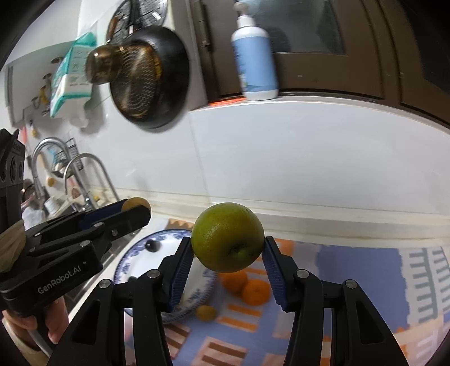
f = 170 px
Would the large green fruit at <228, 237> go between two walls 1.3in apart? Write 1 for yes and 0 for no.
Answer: 0
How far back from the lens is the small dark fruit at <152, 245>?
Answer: 12.9in from the camera.
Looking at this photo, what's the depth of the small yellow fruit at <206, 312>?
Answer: 7.8in.
